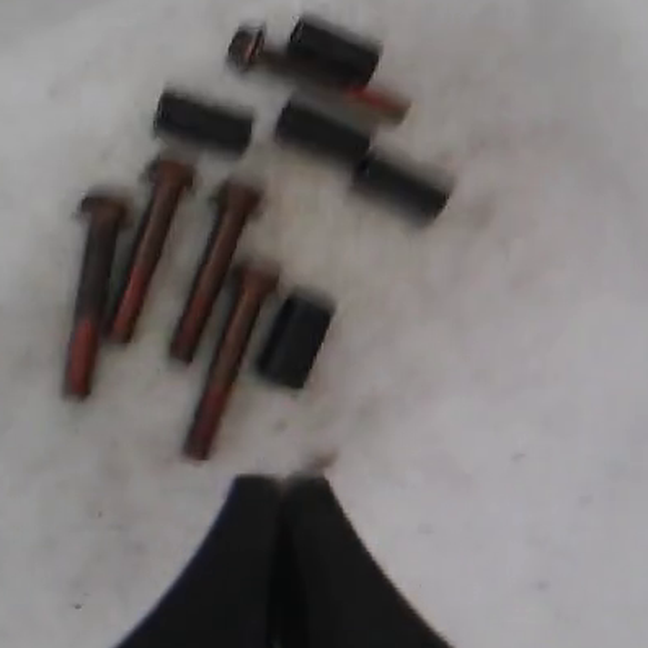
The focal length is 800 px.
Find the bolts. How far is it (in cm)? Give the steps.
Pixel: (216, 266)
Endpoints: (171, 355), (244, 184)
Size in pixels = sqrt((244 - 171)^2 + (355 - 184)^2) = 186 px
True size ≈ 6.3 cm
Distance = focal length * true size / size in pixels = 800 * 6.3 / 186 = 27.1 cm
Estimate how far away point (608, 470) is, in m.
0.297
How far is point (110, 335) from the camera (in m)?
0.256
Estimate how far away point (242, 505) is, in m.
0.105
